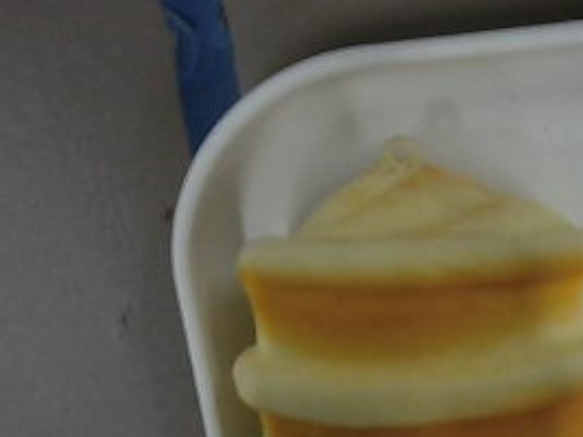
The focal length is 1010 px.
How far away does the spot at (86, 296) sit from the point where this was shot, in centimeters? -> about 18.3 centimeters
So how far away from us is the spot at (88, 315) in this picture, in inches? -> about 7.2 inches
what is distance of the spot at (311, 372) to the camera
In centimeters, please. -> about 14.6 centimeters
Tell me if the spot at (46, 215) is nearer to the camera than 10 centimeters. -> no
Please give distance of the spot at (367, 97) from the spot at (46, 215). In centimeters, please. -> about 5.9 centimeters
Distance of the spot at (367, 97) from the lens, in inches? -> about 6.6 inches
